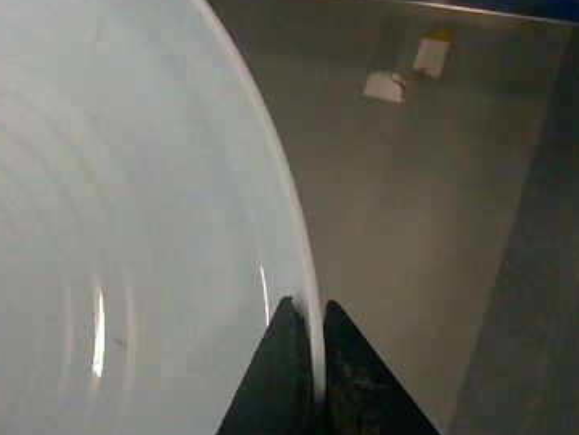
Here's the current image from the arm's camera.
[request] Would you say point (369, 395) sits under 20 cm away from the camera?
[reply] yes
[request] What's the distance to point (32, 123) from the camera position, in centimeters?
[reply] 12.3
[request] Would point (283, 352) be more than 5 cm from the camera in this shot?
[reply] yes
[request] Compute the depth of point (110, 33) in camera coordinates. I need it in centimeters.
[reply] 11.4
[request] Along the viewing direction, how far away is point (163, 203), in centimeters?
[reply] 11.3
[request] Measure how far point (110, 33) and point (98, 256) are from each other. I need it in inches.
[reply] 1.6
